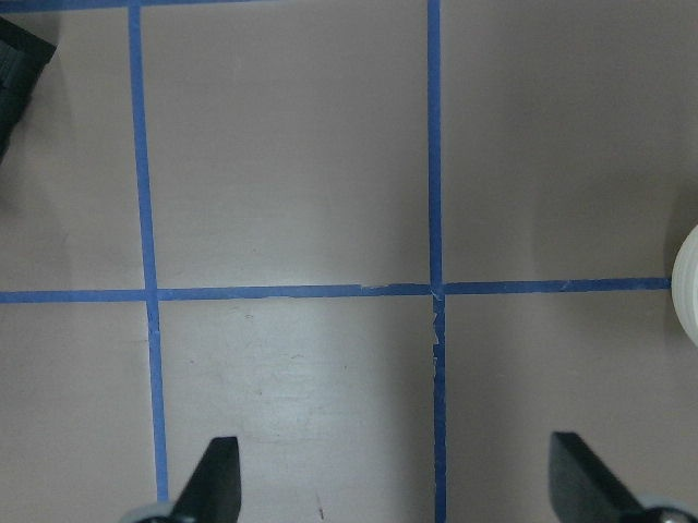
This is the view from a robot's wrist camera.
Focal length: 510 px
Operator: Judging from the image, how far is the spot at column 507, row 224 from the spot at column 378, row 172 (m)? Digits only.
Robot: 0.113
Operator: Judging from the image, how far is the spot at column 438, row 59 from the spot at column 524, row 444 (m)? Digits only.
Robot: 0.325
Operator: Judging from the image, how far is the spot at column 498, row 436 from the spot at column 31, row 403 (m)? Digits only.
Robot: 0.404
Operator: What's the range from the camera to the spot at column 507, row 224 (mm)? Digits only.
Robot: 411
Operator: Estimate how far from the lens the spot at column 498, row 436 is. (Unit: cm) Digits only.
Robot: 42.7
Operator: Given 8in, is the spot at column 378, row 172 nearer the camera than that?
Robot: Nope.
